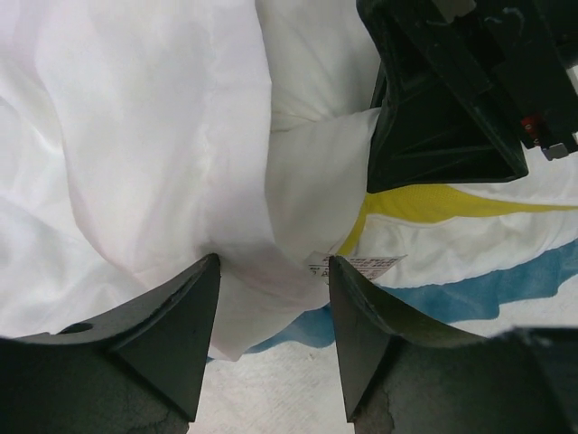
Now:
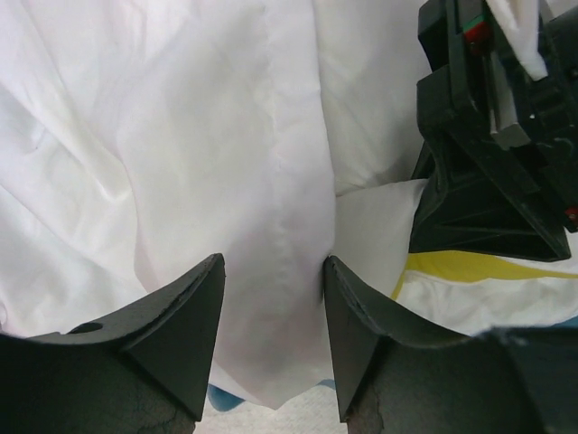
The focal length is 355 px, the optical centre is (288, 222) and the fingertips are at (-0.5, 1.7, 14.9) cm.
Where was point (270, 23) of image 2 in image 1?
out of view
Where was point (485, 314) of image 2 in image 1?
[451, 257]
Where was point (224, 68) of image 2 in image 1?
out of view
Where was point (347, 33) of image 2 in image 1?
out of view
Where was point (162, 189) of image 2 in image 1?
[98, 120]
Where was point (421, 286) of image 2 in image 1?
[386, 231]
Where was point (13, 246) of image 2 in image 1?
out of view
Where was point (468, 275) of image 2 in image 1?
[433, 215]
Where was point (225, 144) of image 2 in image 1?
[161, 66]
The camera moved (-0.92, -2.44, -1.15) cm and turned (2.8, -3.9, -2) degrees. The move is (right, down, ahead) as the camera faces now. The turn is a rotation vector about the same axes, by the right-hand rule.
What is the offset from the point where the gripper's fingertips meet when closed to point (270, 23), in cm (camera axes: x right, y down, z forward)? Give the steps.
In image 1: out of view, so can't triangulate
Depth: about 16.3 cm
Right of the camera = (x - centre x) * depth / focal length = (270 - 288) * 16.3 / 355 = -0.8 cm
Down from the camera = (y - centre y) * depth / focal length = (23 - 222) * 16.3 / 355 = -9.1 cm
Offset = (right, down, depth) - fingertips = (-0.8, -9.1, 16.3) - (-0.5, 1.7, 14.9) = (-0.3, -10.8, 1.4) cm
Between the fingers? no
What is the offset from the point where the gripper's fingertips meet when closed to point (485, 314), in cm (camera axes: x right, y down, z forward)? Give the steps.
In image 1: (451, 257)
Lens distortion: small
Without the rotation = (451, 257) rotated by (-2.8, 3.9, 2) degrees = (481, 283)
Disparity in y = 283 - 314 = -31 px
Pixels from centre = 283 - 222 = 61 px
Depth = (focal length * move down - pixels from centre * move ahead) / disparity = (355 * (-2.44) - 61 * (-1.15)) / (-31) = (-866.2 - (-70.15)) / (-31) = -796.05 / (-31) = 25.7 cm
Right of the camera = (x - centre x) * depth / focal length = (485 - 288) * 25.7 / 355 = 14.3 cm
Down from the camera = (y - centre y) * depth / focal length = (314 - 222) * 25.7 / 355 = 6.7 cm
Offset = (right, down, depth) - fingertips = (14.3, 6.7, 25.7) - (-0.5, 1.7, 14.9) = (14.8, 5.0, 10.8) cm
Between the fingers? no
